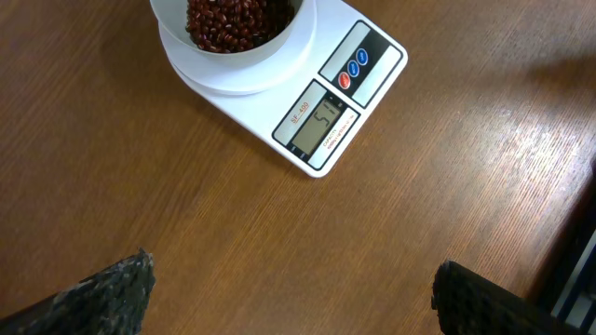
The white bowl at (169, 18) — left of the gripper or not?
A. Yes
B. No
A. Yes
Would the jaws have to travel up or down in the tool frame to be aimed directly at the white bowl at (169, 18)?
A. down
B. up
B. up
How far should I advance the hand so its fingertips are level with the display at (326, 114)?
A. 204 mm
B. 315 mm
A. 204 mm
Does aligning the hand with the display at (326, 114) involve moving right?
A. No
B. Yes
B. Yes
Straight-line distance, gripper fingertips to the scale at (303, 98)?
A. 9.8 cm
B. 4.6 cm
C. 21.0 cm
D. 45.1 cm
C. 21.0 cm
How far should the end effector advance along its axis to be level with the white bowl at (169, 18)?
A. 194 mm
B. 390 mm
A. 194 mm
